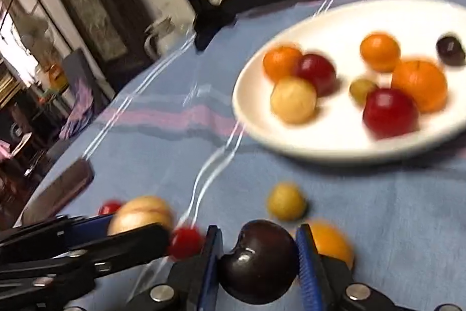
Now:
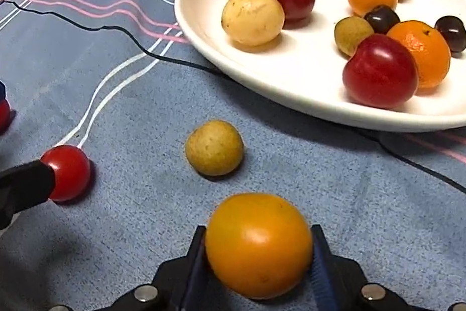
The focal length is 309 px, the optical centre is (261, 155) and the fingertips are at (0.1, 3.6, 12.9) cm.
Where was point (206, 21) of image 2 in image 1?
[260, 111]
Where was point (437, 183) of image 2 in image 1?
[452, 181]
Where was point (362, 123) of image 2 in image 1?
[383, 155]
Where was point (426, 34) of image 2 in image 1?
[418, 67]
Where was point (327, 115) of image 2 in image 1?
[358, 157]
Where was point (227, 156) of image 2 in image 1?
[294, 204]
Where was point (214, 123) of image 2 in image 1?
[281, 184]
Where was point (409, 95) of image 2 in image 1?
[414, 121]
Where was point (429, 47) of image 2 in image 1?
[423, 76]
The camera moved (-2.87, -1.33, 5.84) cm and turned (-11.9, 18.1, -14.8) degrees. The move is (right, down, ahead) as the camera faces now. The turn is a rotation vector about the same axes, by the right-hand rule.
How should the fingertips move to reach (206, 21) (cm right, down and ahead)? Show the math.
In image 1: (260, 111)
Lens distortion: too large to triangulate
Depth by eye ≈ 19.7 cm
Right of the camera ≈ -3.8 cm
Down from the camera ≈ -9.3 cm
From the fingertips = (right, down, depth) - fingertips = (-3.8, -9.3, 19.7) - (0.1, 3.6, 12.9) = (-3.9, -12.9, 6.8) cm
If I closed now, would that point be between the fingertips? no
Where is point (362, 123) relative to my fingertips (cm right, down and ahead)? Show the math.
In image 1: (383, 155)
Lens distortion: small
Without the rotation = (383, 155) rotated by (11.9, -18.1, 14.8) degrees = (285, 110)
Disparity in x = 285 - 362 = -77 px
Pixels from centre = 285 - 261 = 24 px
Depth = (focal length * move right - pixels from centre * move ahead) / disparity = (309 * (-2.87) - 24 * 5.84) / (-77) = (-886.83 - 140.16) / (-77) = -1026.99 / (-77) = 13.3 cm
Right of the camera ≈ 4.6 cm
Down from the camera ≈ -1.4 cm
From the fingertips = (right, down, depth) - fingertips = (4.6, -1.4, 13.3) - (0.1, 3.6, 12.9) = (4.5, -5.0, 0.4) cm
If I closed now, would that point be between the fingertips? no
